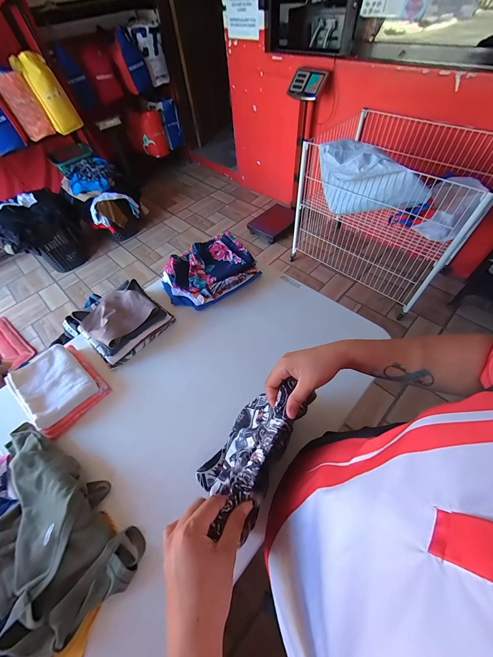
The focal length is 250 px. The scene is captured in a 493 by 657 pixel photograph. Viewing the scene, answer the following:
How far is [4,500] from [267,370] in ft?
2.322

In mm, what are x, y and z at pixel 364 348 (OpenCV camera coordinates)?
(169, 29, 359)

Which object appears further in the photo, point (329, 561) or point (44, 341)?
point (44, 341)

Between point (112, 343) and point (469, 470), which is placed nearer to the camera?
point (469, 470)

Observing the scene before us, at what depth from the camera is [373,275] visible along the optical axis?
71.56 inches

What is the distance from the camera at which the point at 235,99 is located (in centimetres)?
201.3

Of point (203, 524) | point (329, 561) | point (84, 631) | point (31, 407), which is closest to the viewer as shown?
point (329, 561)

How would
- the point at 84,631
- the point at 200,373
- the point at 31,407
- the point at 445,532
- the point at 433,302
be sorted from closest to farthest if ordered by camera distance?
the point at 445,532
the point at 84,631
the point at 31,407
the point at 200,373
the point at 433,302

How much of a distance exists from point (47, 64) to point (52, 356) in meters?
2.456

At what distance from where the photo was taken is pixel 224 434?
32.22 inches

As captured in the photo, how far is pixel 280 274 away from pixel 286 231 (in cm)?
121.7

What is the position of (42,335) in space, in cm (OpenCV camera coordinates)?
(-142.2, 4.8, 174.4)

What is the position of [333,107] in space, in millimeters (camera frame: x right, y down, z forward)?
(570, -1442, 1637)

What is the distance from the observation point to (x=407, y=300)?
1.514 m

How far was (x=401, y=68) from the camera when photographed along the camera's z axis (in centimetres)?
127.2

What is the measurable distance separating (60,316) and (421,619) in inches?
89.56

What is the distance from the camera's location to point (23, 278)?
2.079 m

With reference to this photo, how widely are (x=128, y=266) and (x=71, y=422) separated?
172.2 cm

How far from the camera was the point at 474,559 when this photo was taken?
0.450 feet

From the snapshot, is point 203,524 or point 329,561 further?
point 203,524

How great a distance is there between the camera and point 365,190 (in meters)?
1.277

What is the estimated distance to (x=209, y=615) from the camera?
0.707ft
